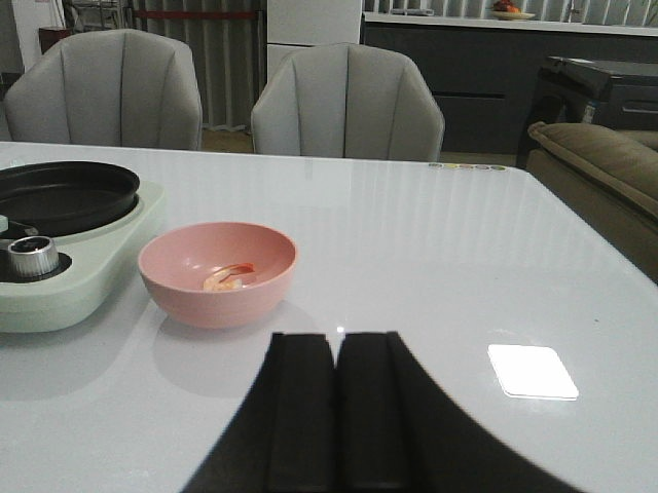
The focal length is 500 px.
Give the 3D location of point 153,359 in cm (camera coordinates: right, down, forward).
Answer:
(-13.3, 9.6, 39.2)

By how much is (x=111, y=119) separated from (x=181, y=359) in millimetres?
1124

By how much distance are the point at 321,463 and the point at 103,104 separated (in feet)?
4.694

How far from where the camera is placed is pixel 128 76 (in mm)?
1322

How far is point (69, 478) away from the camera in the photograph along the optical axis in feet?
0.968

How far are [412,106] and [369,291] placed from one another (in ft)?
2.787

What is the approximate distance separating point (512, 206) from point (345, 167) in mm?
282

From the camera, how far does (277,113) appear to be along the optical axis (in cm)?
124.8

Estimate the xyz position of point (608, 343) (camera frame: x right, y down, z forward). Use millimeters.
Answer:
(243, 94, 441)

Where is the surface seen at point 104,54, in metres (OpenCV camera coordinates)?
(-0.569, -0.463, 1.313)

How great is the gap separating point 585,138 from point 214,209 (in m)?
1.178

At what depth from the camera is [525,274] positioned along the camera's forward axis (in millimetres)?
549

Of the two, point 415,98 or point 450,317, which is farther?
point 415,98

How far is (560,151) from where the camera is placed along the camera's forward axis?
1479mm

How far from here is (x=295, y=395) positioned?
89 millimetres

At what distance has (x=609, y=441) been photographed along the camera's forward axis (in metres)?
0.339

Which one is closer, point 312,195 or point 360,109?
point 312,195

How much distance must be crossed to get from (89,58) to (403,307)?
3.896ft

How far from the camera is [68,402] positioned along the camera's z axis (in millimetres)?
349

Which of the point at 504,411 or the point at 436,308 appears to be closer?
the point at 504,411

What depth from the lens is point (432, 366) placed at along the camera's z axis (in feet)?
1.314

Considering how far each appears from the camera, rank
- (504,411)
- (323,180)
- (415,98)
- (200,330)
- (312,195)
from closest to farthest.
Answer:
(504,411) → (200,330) → (312,195) → (323,180) → (415,98)

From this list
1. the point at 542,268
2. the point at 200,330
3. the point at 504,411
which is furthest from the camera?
the point at 542,268
